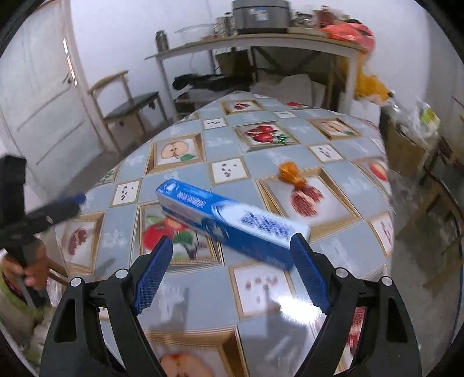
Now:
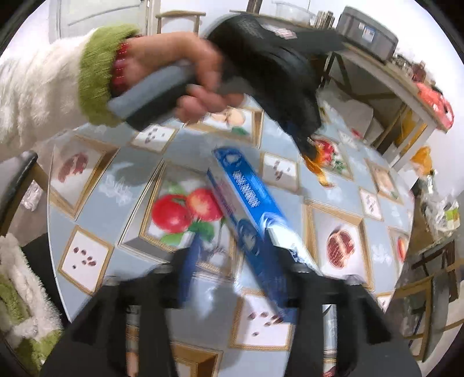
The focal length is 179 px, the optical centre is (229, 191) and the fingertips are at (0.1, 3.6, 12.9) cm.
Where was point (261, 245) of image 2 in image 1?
[226, 228]
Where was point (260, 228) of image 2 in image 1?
[216, 216]
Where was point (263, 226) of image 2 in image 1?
[216, 213]
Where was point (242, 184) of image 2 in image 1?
[187, 198]
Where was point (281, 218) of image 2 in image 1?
[227, 202]
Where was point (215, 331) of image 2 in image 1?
[222, 309]
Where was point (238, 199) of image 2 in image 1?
[189, 209]
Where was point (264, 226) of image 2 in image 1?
[217, 214]
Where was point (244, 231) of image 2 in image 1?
[209, 227]
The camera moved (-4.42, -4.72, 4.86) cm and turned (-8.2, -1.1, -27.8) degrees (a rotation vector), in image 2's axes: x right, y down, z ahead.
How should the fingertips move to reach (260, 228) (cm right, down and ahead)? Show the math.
Same point in image 1: (216, 216)
Lens distortion: small
Corrected for the turn = (216, 216) rotated by (8.2, 1.1, 27.8) degrees = (215, 183)
Disparity in x = 215 - 260 = -45 px
Pixels from centre = 215 - 229 = -14 px
Depth = (focal length * move right - pixels from centre * move ahead) / disparity = (179 * (-4.42) - (-14) * 4.86) / (-45) = (-791.18 - (-68.04)) / (-45) = -723.14 / (-45) = 16.1 cm
Right of the camera = (x - centre x) * depth / focal length = (260 - 229) * 16.1 / 179 = 2.8 cm
Down from the camera = (y - centre y) * depth / focal length = (228 - 191) * 16.1 / 179 = 3.3 cm
From the fingertips = (right, down, depth) - fingertips = (2.8, 3.3, 16.1) - (0.1, 3.6, 12.9) = (2.7, -0.3, 3.2) cm
Between the fingers? no
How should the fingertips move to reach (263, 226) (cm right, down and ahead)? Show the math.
Same point in image 1: (216, 213)
Lens distortion: small
Corrected for the turn = (216, 213) rotated by (8.2, 1.1, 27.8) degrees = (217, 181)
Disparity in x = 217 - 263 = -46 px
Pixels from centre = 217 - 229 = -12 px
Depth = (focal length * move right - pixels from centre * move ahead) / disparity = (179 * (-4.42) - (-12) * 4.86) / (-46) = (-791.18 - (-58.32)) / (-46) = -732.86 / (-46) = 15.9 cm
Right of the camera = (x - centre x) * depth / focal length = (263 - 229) * 15.9 / 179 = 3.0 cm
Down from the camera = (y - centre y) * depth / focal length = (226 - 191) * 15.9 / 179 = 3.1 cm
From the fingertips = (right, down, depth) - fingertips = (3.0, 3.1, 15.9) - (0.1, 3.6, 12.9) = (2.9, -0.5, 3.0) cm
Between the fingers? no
